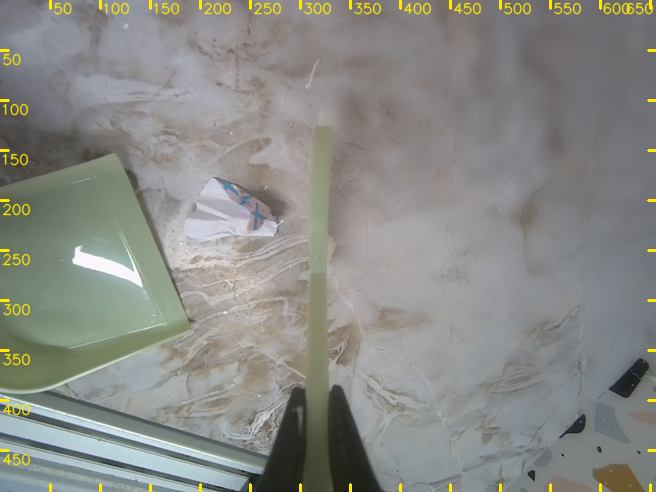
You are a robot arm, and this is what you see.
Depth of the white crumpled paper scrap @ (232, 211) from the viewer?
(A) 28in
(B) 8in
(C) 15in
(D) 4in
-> B
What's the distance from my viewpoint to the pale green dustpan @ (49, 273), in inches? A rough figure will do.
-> 7in
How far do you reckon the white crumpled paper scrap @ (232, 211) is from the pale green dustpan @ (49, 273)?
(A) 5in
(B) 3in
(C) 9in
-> A
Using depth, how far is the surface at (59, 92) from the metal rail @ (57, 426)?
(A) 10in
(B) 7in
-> A
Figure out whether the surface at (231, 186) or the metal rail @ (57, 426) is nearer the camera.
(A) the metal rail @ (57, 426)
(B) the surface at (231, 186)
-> B
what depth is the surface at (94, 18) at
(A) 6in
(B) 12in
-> A
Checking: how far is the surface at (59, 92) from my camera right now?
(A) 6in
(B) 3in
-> A
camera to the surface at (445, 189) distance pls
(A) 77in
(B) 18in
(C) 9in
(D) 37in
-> C
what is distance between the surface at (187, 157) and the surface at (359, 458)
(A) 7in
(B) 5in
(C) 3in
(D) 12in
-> A
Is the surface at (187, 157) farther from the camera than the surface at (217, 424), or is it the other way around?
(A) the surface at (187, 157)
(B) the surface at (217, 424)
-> B
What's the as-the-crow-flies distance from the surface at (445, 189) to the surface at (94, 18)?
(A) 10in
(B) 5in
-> A
